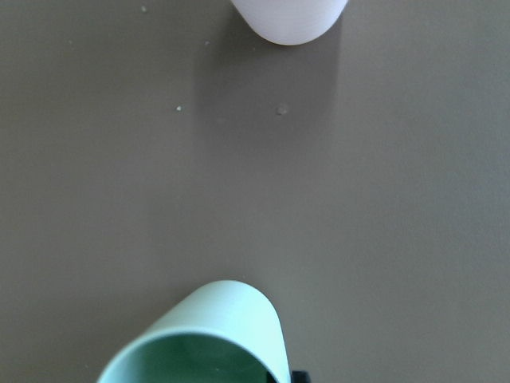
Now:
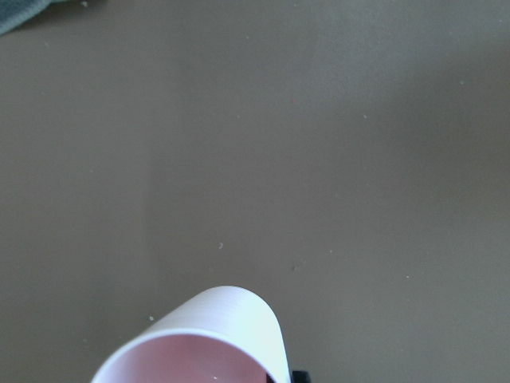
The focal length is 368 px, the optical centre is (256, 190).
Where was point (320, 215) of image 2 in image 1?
out of view
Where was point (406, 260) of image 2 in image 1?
out of view
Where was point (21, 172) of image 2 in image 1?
out of view
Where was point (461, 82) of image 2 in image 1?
out of view
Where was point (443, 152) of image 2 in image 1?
out of view
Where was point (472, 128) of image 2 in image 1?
out of view
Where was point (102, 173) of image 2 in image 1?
out of view
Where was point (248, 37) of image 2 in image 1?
out of view
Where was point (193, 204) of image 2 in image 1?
out of view
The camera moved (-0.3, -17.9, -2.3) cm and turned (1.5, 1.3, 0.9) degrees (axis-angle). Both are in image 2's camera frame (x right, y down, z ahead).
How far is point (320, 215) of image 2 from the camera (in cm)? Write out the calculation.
Match in image 1: out of view, so can't triangulate
Depth ≈ 22.7 cm
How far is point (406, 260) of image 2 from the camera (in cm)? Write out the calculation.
Match in image 1: out of view, so can't triangulate
Depth ≈ 22.2 cm
